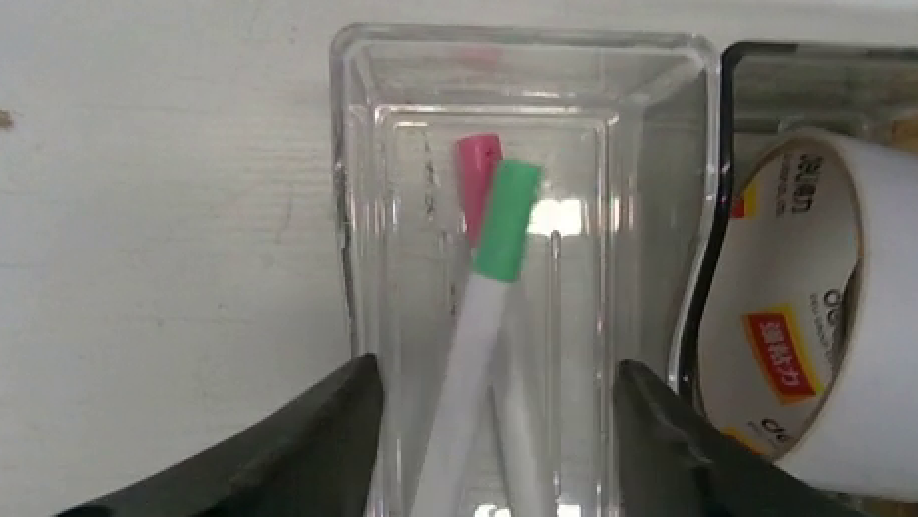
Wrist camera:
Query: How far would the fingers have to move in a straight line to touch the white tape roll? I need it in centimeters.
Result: 7.4
